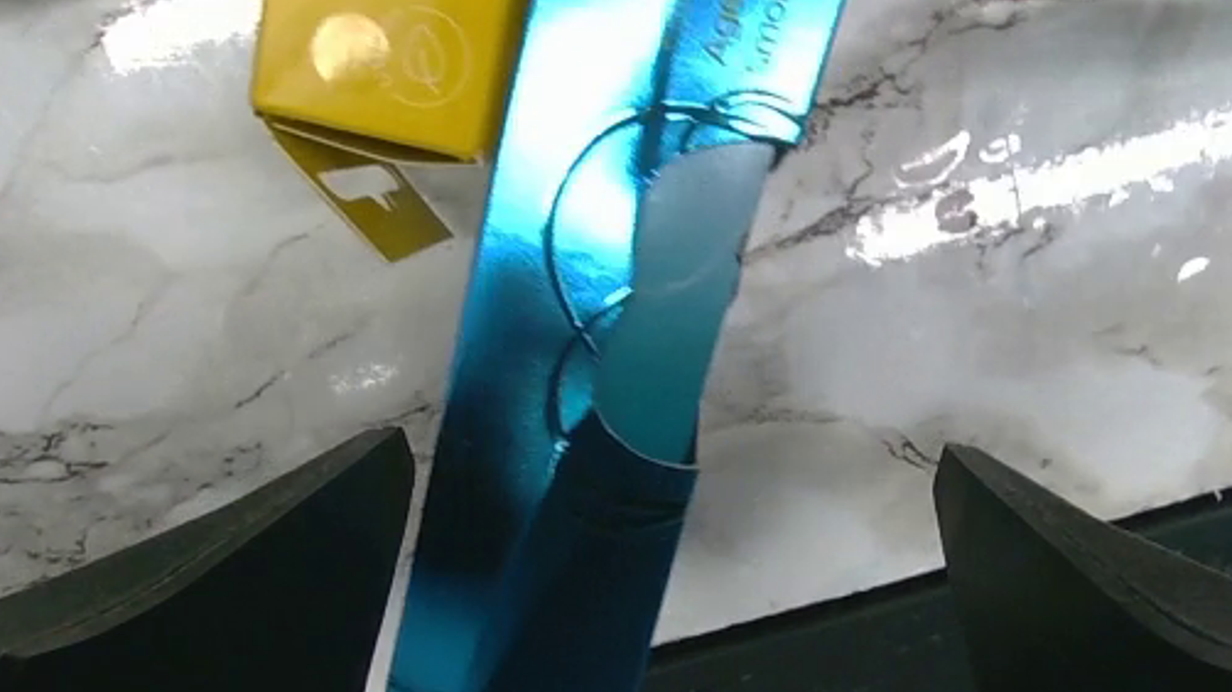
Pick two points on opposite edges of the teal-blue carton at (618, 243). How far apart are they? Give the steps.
Physical size: about 3.6 cm
Opposite edges: (486, 204), (738, 279)
Size in the image = sqrt((738 - 486)^2 + (279 - 204)^2) = 263 px
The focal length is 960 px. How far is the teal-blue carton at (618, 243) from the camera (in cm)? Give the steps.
Depth = focal length * physical size / size in the image = 960 * 3.6 / 263 = 13.1 cm
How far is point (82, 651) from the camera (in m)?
0.077
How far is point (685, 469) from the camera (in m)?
0.141
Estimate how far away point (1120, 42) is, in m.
0.177
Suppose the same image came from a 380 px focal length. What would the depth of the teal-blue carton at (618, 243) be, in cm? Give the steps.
Depth = focal length * physical size / size in the image = 380 * 3.6 / 263 = 5.2 cm
